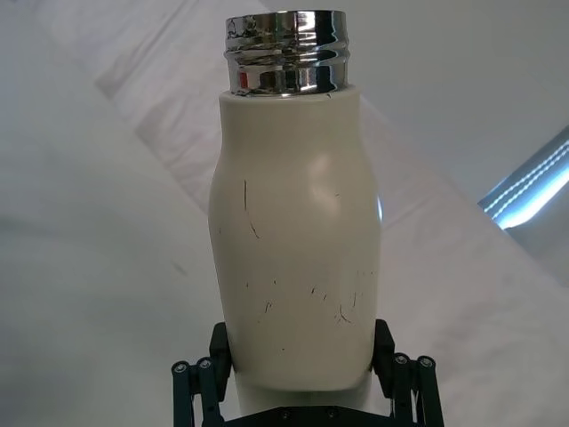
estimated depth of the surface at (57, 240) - 28.9 centimeters
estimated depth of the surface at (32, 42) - 57.8 centimeters
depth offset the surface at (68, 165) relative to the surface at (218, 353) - 22.9 centimeters
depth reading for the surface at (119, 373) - 24.0 centimeters
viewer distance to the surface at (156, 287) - 34.1 centimeters
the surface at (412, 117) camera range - 70.8 centimeters
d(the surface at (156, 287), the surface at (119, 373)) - 11.0 centimeters
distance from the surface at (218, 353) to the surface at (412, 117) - 67.6 centimeters
